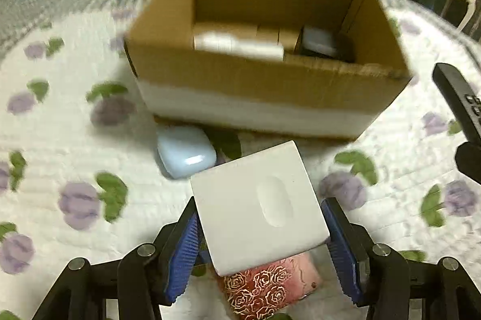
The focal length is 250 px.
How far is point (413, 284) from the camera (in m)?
0.059
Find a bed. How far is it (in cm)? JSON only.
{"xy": [50, 145], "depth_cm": 18.6}
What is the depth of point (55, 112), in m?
0.205
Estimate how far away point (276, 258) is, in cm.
8.9
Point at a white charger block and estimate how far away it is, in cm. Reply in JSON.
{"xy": [258, 206], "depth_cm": 9.6}
